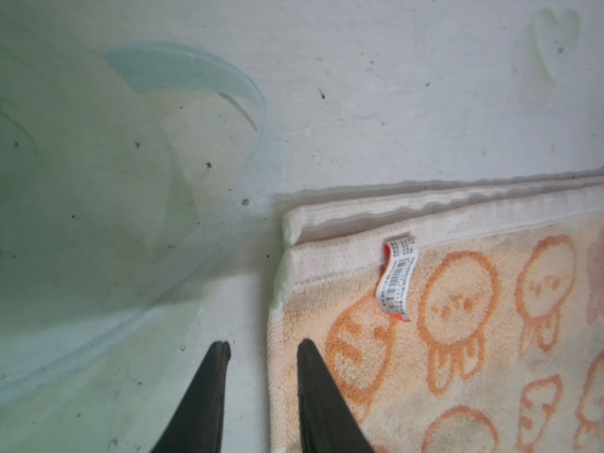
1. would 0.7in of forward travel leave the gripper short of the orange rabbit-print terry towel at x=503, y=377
yes
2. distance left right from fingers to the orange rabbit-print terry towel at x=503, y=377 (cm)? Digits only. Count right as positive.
14.1
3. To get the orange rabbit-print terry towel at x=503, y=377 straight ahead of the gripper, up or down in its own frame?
down
